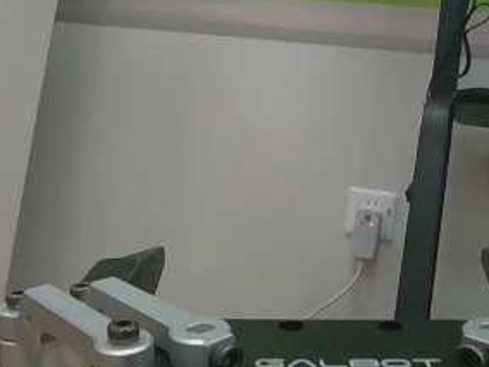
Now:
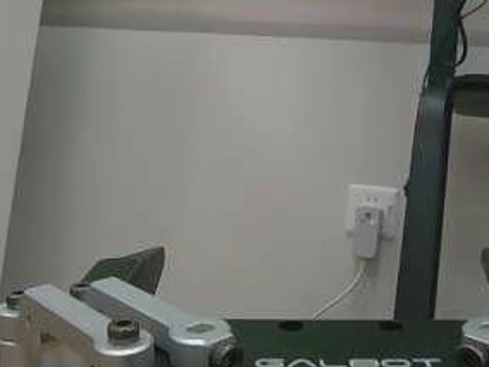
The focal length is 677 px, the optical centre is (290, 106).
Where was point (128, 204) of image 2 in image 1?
[132, 199]
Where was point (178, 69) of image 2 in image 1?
[185, 69]
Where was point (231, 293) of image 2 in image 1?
[230, 293]
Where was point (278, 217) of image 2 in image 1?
[279, 217]
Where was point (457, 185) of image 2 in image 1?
[454, 191]
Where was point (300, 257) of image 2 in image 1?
[300, 256]
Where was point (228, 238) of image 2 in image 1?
[230, 235]
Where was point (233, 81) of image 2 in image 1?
[239, 83]
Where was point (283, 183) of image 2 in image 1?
[285, 184]
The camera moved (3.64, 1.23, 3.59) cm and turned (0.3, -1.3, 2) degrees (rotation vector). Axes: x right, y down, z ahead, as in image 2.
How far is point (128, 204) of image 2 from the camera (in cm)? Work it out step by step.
Match in image 1: (132, 199)
Lens distortion: small
With the camera's turn undone = (132, 199) rotated by (-0.3, 1.3, -2) degrees = (151, 207)
Parallax in x = 151 - 128 = 23 px
Pixels from centre = 151 - 290 = -139 px
Depth = (focal length · move right - pixels from centre · move ahead) / parallax = (677 · 3.64 - (-139) · 3.59) / 23 = (2464.28 - (-499.01)) / 23 = 2963.29 / 23 = 128.8 cm
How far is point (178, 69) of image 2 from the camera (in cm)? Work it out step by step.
Match in image 1: (185, 69)
Lens distortion: small
With the camera's turn undone = (185, 69) rotated by (-0.3, 1.3, -2) degrees = (200, 76)
Parallax in x = 200 - 178 = 22 px
Pixels from centre = 200 - 290 = -90 px
Depth = (focal length · move right - pixels from centre · move ahead) / parallax = (677 · 3.64 - (-90) · 3.59) / 22 = (2464.28 - (-323.1)) / 22 = 2787.38 / 22 = 126.7 cm
